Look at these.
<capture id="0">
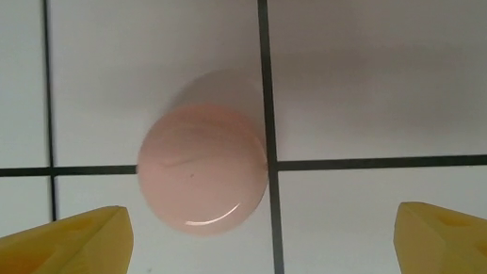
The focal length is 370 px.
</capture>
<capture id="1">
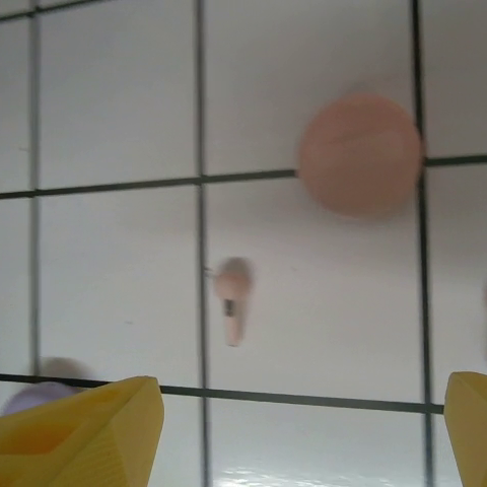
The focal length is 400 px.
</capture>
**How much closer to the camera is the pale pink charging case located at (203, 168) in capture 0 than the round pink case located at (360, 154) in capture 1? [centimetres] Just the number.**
3.5

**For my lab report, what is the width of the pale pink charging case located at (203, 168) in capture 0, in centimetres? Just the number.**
4.8

